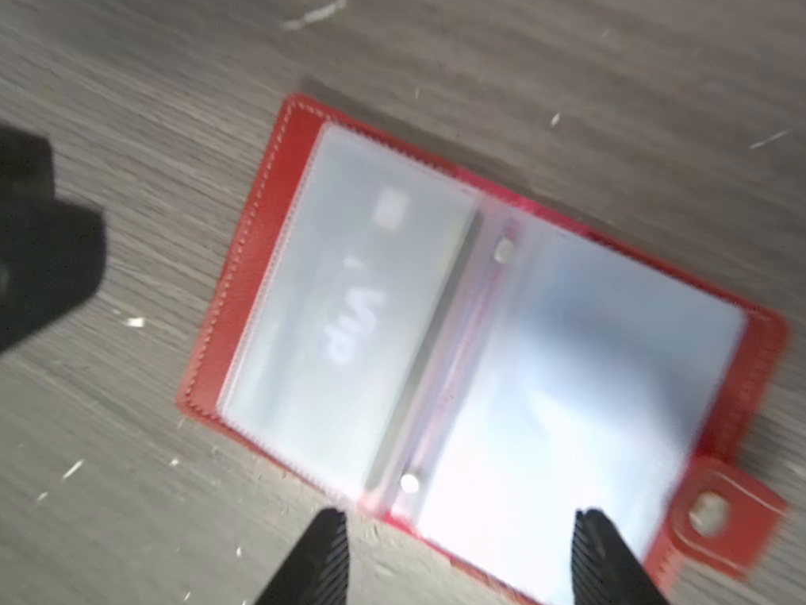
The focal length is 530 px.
Will a move to the left bring the gripper farther from the grey credit card located at (350,310)? (yes/no)
Answer: No.
which direction does the grey credit card located at (350,310) need to be dragged to reach the pale card located at (590,377), right or left?
Answer: right
To reach the red card holder located at (261,210) in this image, which way should the pale card located at (590,377) go vertically?
Answer: up
For horizontal alignment with the stationary gripper, must the red card holder located at (261,210) be moved to the left? (yes/no)
Answer: No.
Suppose the gripper extends 2 inches forward. Do the fingertips end up short of the point level with the red card holder located at (261,210)? (yes/no)
Answer: Yes.
